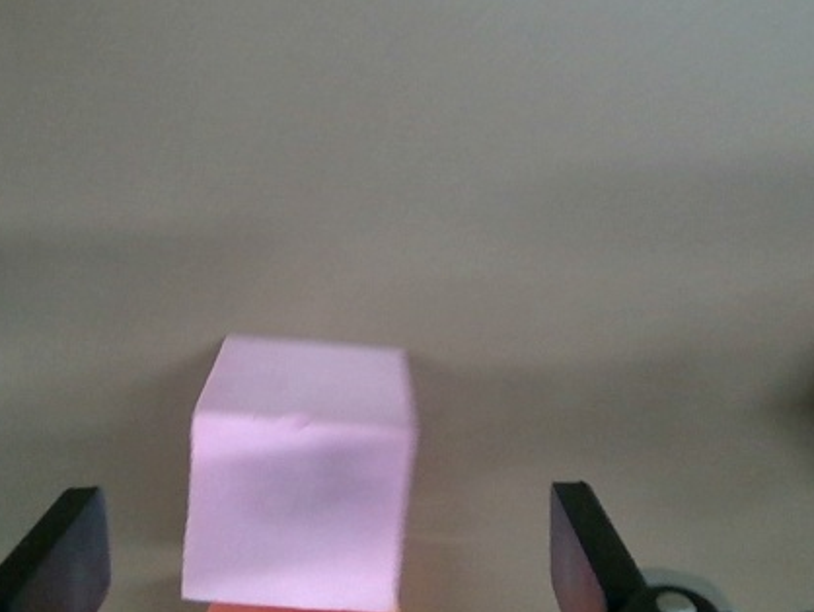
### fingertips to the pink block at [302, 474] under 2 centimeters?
No

